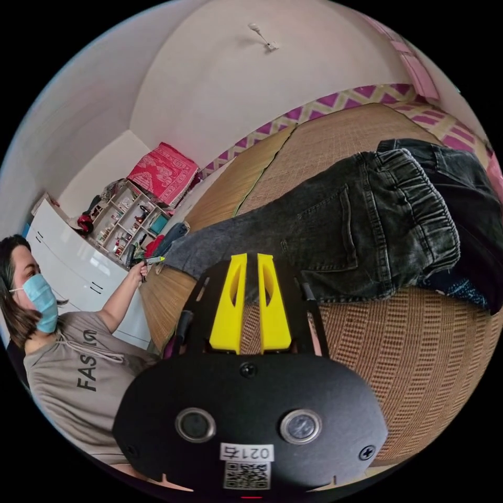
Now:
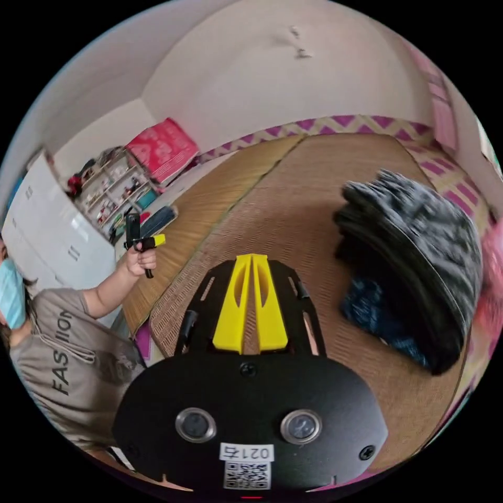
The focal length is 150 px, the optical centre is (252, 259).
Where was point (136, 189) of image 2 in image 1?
[146, 217]
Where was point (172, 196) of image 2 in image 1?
[181, 214]
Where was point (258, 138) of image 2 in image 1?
[252, 140]
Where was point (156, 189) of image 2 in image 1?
[166, 213]
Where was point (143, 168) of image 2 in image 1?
[149, 195]
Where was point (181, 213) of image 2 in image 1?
[192, 225]
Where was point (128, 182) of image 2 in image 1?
[137, 211]
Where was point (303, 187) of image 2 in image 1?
[308, 167]
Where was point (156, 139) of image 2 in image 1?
[155, 165]
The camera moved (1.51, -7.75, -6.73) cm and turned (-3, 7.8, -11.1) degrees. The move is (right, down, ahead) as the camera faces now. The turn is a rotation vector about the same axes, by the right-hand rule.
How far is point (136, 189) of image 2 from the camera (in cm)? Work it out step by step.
Match in image 1: (146, 217)
Lens distortion: too large to triangulate
Estimated depth ≈ 279.4 cm
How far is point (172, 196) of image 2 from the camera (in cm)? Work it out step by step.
Match in image 1: (181, 214)
Lens distortion: too large to triangulate
Estimated depth ≈ 226.2 cm
